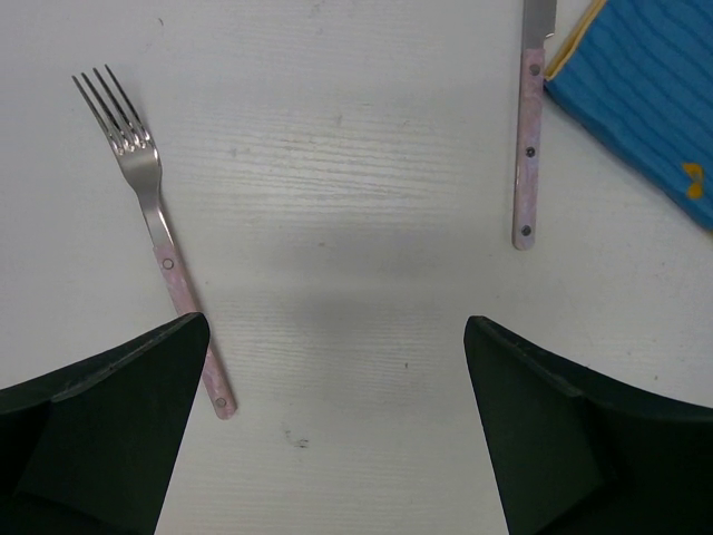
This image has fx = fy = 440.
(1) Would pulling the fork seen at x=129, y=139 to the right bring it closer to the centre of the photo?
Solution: yes
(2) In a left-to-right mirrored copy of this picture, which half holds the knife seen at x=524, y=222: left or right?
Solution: left
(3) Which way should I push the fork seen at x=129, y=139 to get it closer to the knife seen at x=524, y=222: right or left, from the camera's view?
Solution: right
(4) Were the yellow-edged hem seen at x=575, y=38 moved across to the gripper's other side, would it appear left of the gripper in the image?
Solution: yes
